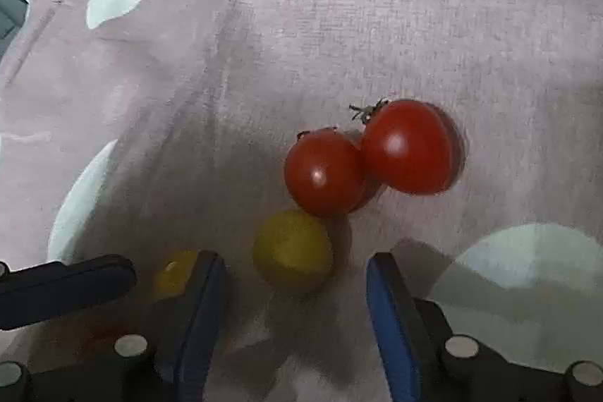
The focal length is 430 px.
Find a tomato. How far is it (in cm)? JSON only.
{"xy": [324, 170], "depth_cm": 13.4}
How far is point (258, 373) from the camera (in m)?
0.131
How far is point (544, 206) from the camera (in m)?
0.117
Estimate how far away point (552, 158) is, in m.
0.118
